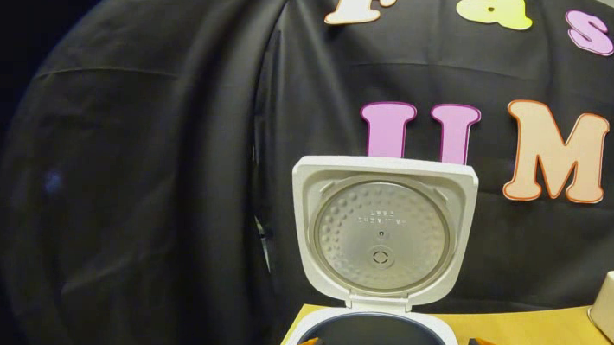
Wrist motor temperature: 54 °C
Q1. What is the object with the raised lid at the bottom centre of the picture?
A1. It is a rice cooker with its lid open.

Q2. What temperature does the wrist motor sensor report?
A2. The wrist motor temperature is 54 °C.

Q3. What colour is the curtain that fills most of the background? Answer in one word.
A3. Black

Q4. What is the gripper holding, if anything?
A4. Nothing that can be seen

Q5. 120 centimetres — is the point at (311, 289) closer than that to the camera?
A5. Yes.

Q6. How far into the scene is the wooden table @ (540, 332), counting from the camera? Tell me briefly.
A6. That's 34.0 centimetres.

